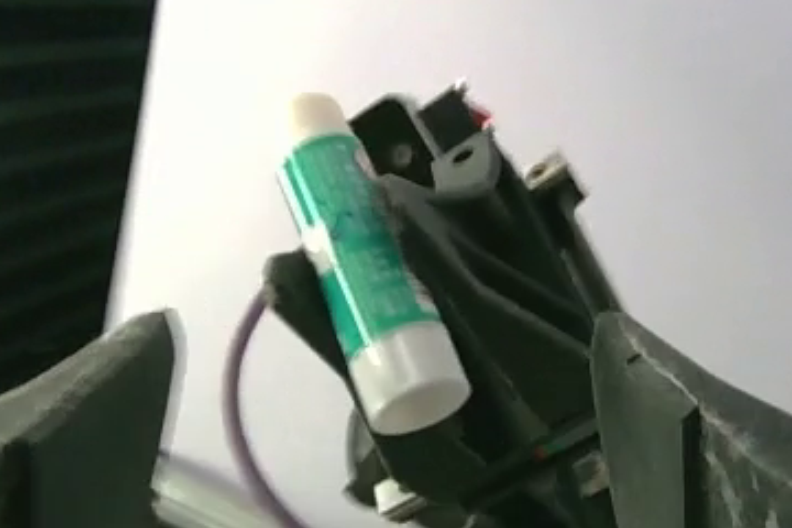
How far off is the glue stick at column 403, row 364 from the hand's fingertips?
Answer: 6 millimetres
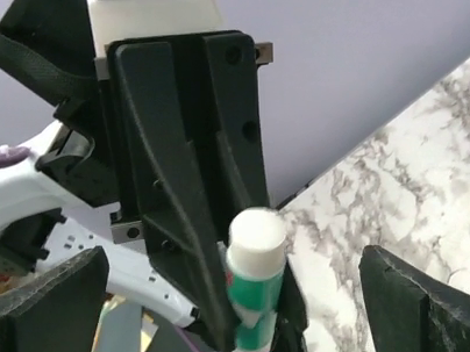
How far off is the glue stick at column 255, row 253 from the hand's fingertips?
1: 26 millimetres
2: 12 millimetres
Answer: 2
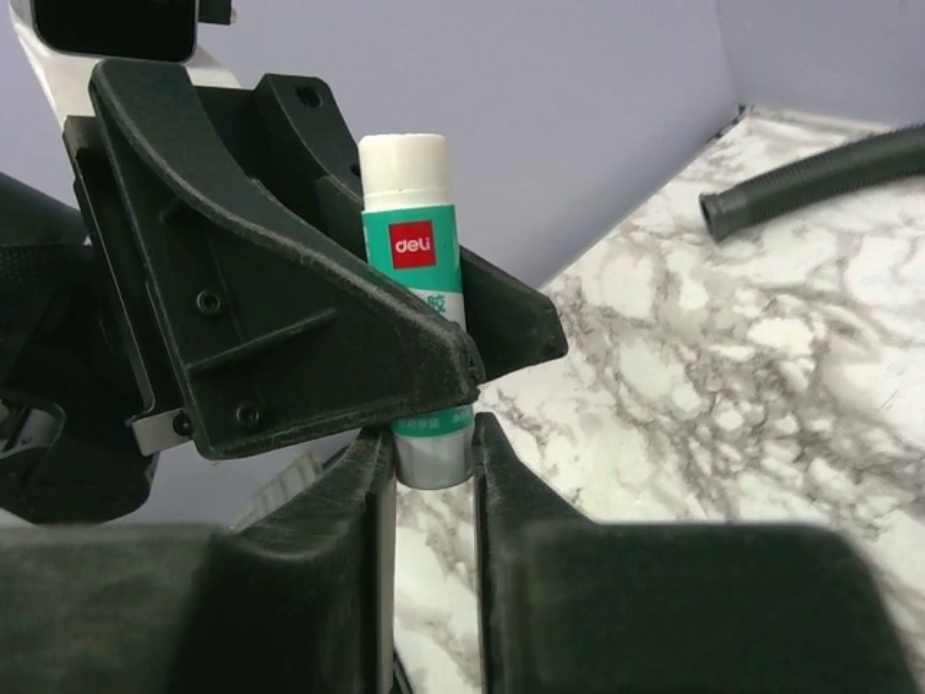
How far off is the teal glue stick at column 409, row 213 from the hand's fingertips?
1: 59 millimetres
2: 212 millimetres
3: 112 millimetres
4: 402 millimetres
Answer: 1
